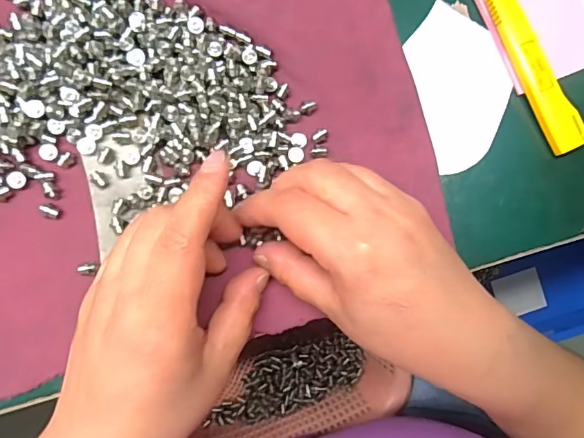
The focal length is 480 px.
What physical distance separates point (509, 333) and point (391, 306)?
69 mm

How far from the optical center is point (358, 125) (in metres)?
0.270

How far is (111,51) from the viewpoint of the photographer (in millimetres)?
264

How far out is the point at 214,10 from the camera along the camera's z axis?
0.274 m

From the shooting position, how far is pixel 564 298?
3.246 feet

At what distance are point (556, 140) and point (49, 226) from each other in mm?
281

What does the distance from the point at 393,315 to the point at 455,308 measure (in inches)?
1.25

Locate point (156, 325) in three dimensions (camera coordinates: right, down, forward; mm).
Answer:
(-54, 43, 205)

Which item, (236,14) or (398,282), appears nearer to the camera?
(398,282)

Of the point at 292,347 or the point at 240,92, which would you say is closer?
the point at 240,92

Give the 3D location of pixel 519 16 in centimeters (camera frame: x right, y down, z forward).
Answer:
(13.0, -11.7, 26.2)

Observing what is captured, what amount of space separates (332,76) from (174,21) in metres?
0.089

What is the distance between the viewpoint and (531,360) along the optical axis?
229 mm

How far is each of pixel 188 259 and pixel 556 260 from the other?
3.301 ft

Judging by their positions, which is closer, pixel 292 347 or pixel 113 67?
pixel 113 67

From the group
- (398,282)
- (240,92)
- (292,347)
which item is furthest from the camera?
(292,347)

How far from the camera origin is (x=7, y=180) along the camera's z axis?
0.264 meters

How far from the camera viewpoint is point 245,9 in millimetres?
275

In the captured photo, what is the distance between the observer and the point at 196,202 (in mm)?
209

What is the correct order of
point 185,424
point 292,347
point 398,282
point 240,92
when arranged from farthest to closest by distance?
point 292,347
point 240,92
point 185,424
point 398,282

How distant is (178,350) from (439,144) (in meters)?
0.174

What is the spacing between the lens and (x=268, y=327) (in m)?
0.263

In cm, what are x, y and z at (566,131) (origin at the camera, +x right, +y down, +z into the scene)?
(16.0, -5.1, 26.3)
